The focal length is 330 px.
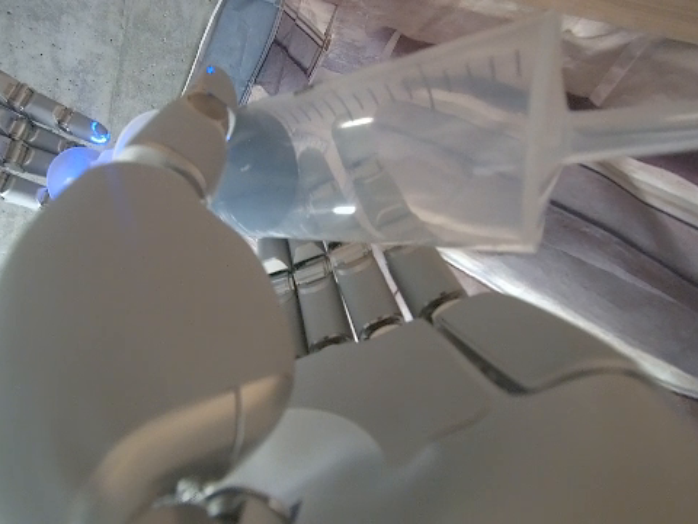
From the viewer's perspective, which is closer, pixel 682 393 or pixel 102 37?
pixel 682 393

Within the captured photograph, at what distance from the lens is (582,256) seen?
43.6 centimetres

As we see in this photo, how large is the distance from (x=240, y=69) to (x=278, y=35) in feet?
0.372

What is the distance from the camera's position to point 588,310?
431mm

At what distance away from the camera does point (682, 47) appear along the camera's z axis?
415 millimetres

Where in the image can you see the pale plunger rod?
(668, 128)

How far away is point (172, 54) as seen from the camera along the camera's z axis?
2.422ft

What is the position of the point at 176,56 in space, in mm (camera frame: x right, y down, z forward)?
(-420, -459, 747)

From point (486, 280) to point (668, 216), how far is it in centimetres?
19.1

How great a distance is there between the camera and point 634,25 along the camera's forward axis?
41.5cm

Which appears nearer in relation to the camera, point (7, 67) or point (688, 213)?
point (688, 213)

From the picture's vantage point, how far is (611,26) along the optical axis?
0.435 metres

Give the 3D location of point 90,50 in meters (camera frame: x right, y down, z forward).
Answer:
(-0.547, -0.413, 0.628)

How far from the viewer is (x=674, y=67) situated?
41.6cm

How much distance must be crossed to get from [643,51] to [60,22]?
0.933 m

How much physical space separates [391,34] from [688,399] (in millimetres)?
578

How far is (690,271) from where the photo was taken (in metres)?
0.421

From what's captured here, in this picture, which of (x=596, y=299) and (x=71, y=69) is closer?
(x=596, y=299)
